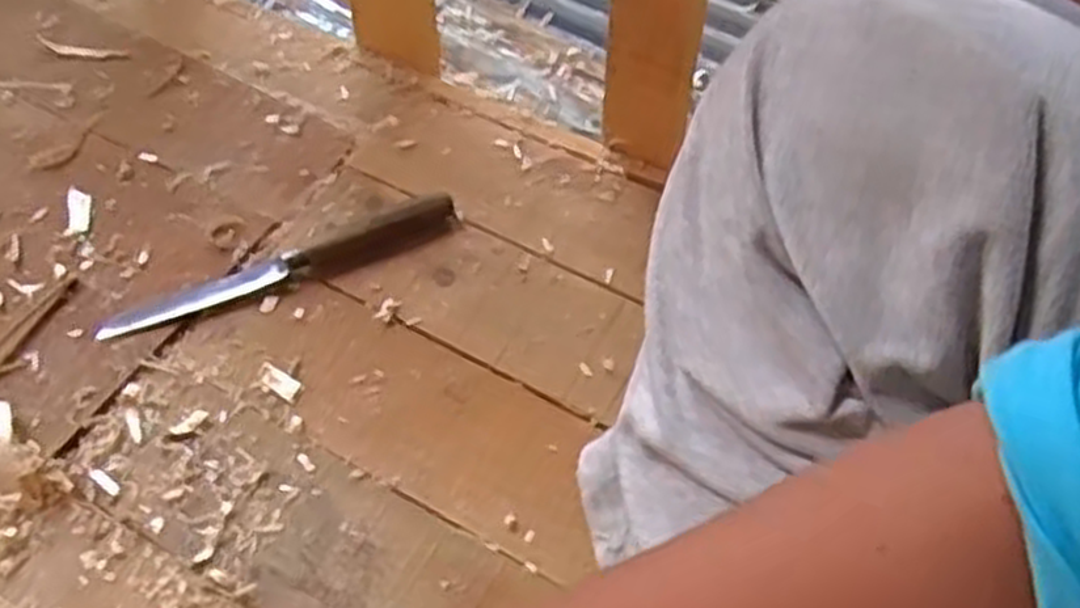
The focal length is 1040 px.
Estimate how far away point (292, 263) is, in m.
0.609
